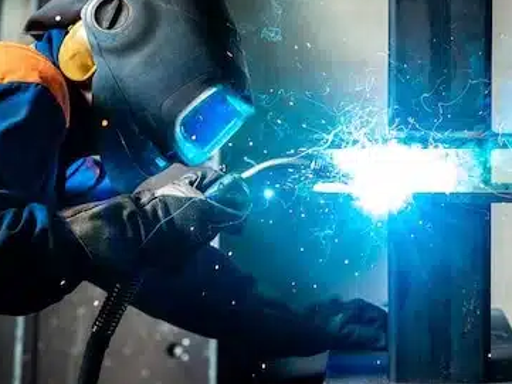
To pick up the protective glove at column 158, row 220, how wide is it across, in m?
roughly 0.127 metres

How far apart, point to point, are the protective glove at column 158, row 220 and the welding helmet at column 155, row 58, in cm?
roughly 23.4 centimetres

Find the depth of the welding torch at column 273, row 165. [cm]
roughly 186.3 centimetres

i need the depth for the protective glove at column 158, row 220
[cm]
roughly 174.0 centimetres

